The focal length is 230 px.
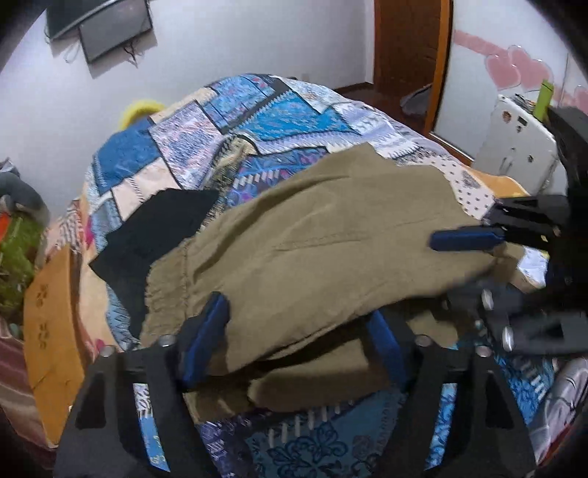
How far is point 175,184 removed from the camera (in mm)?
470

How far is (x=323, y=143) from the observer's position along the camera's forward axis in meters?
0.385

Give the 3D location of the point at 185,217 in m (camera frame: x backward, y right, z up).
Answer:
(-0.369, -0.196, 0.034)

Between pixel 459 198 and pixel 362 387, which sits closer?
pixel 362 387

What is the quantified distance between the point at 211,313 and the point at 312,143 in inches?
13.82

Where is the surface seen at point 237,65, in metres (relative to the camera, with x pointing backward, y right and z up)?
(-1.148, -0.381, 1.139)

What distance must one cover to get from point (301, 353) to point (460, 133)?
153.2 centimetres

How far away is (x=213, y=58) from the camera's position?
101.6 centimetres

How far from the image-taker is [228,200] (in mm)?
275

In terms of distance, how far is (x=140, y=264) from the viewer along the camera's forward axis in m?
0.324

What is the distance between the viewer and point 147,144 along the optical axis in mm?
485

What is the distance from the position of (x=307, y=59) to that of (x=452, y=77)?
1130mm

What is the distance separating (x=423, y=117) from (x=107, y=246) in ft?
6.398

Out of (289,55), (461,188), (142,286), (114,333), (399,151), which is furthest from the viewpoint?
(289,55)

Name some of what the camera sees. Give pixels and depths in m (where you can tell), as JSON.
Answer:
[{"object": "khaki pants", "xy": [312, 228]}, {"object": "black garment", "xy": [161, 228], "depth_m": 0.369}]

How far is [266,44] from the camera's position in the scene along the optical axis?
113.6 centimetres

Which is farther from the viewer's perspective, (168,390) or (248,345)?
(248,345)

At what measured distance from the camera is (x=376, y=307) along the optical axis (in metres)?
0.107
